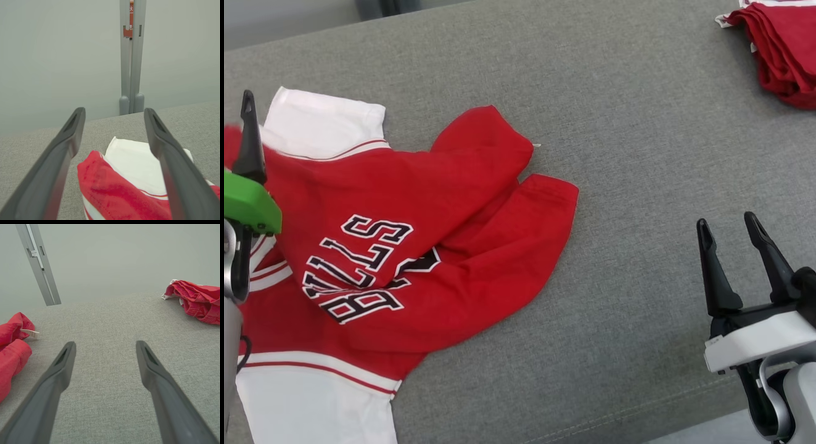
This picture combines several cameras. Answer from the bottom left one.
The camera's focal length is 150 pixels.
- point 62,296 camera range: 71.5 cm
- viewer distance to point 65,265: 63.5 cm
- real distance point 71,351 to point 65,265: 64.3 cm
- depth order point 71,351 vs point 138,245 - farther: point 138,245
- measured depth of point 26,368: 22.3 cm
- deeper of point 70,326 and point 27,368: point 70,326
